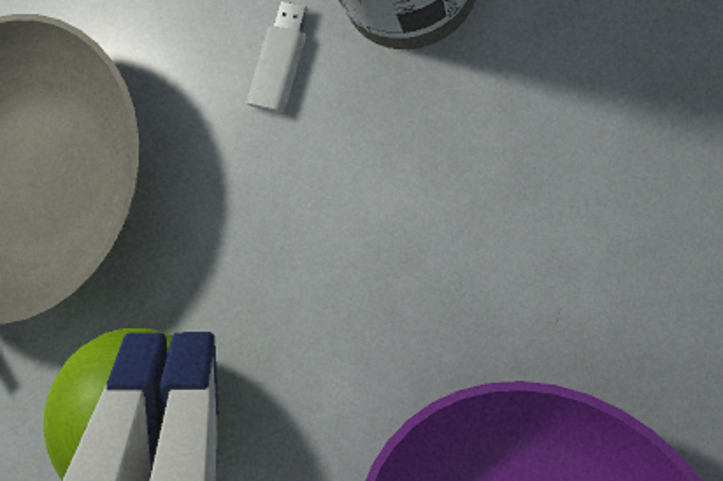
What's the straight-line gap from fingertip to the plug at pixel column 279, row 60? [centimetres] ~19.5 cm
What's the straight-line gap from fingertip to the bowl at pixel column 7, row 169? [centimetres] ~24.5 cm
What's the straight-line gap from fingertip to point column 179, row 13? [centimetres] ~23.4 cm
